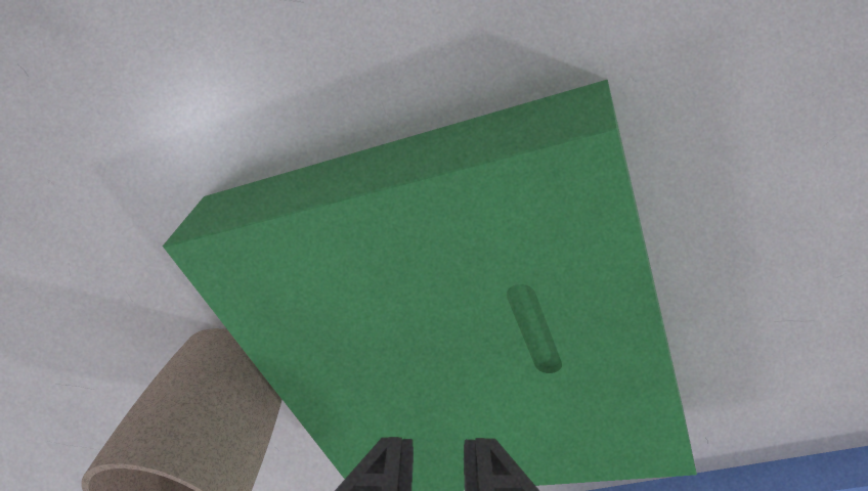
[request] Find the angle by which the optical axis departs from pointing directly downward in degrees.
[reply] 39
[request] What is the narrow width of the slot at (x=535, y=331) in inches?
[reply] 0.4
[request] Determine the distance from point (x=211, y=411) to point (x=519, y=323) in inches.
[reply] 4.9
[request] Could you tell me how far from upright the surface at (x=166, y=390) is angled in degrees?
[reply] 4
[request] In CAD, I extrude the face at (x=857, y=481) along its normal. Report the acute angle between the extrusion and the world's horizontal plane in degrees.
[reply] 1
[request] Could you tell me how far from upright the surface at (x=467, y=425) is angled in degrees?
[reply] 90
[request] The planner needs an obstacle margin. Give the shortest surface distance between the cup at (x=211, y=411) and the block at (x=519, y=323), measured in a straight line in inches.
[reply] 0.6
